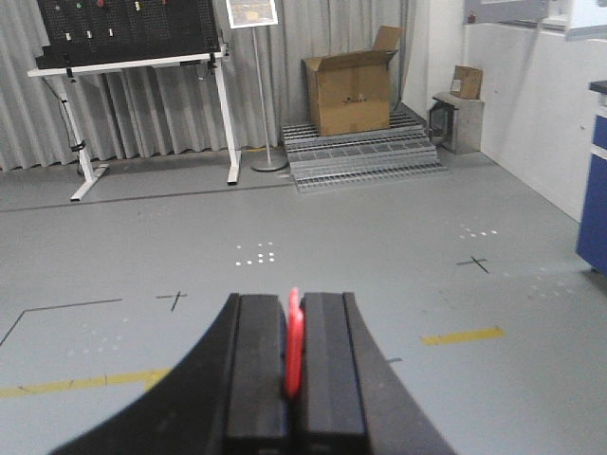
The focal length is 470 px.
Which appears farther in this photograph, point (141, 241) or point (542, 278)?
point (141, 241)

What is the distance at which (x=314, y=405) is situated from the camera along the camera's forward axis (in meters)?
0.078

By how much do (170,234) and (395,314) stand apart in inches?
51.08

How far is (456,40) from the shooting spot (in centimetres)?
340.2

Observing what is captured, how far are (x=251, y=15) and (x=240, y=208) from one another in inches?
46.88

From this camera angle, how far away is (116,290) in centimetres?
204.6

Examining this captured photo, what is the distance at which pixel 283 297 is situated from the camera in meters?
1.840

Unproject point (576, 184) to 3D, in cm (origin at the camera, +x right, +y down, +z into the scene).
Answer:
(136.1, -10.5, 226.4)

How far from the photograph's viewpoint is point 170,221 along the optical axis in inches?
103.94

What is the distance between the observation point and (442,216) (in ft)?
7.931

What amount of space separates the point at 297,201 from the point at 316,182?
264 mm

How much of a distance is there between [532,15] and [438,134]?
1121 mm

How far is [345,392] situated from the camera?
3.16 inches

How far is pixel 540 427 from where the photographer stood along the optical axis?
1.270 m

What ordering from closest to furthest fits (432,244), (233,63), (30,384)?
1. (30,384)
2. (432,244)
3. (233,63)

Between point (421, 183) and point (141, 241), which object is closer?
point (141, 241)

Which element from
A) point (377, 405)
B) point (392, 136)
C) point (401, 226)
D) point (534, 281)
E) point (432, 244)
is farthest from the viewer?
point (392, 136)

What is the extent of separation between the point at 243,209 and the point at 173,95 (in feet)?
4.267

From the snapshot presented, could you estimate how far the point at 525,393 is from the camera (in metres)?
1.373

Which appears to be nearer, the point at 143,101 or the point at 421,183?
the point at 421,183

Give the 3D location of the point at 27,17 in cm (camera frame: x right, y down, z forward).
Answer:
(-183.0, -130.5, 325.6)

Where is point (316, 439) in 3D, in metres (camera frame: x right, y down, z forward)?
(0.004, 0.036, 0.073)

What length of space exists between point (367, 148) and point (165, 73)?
155.4 cm
